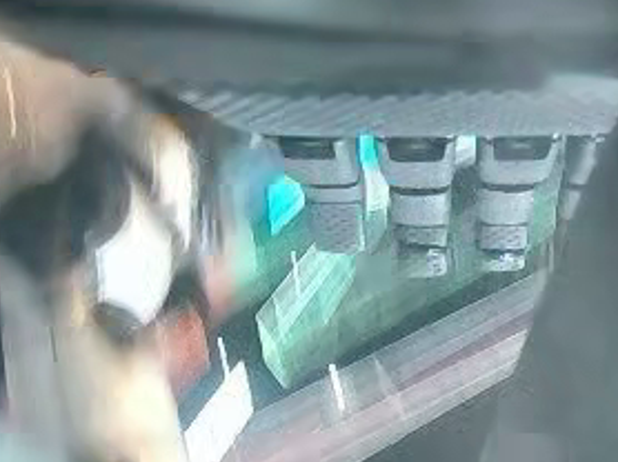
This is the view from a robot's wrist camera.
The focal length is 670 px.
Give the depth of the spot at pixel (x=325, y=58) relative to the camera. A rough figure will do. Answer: About 3 inches
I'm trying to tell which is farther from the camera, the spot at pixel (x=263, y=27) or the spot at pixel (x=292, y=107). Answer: The spot at pixel (x=292, y=107)
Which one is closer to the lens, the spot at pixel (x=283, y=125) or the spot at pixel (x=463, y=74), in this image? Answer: The spot at pixel (x=463, y=74)
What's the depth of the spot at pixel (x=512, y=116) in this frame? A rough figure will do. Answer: About 3 inches
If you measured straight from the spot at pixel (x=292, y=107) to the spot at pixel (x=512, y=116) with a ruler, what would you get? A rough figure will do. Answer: About 1 inch
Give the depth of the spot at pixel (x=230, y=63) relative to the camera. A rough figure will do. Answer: About 3 inches
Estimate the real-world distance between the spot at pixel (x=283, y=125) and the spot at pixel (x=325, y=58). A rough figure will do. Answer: About 1 inch
